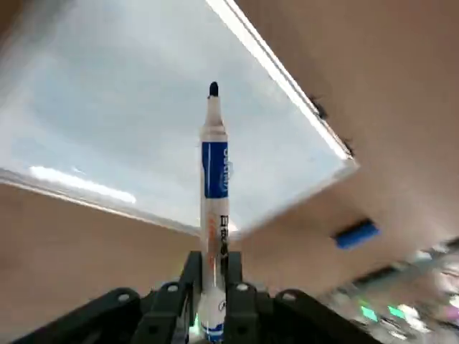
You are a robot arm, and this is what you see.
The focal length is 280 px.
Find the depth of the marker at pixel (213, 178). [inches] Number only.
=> 5.2
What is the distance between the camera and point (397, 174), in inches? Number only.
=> 21.5
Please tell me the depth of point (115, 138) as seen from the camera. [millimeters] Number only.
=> 292
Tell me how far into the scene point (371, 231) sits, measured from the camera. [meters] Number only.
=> 0.703
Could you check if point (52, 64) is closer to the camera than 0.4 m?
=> yes
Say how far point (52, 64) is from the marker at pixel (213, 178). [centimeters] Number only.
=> 18.4
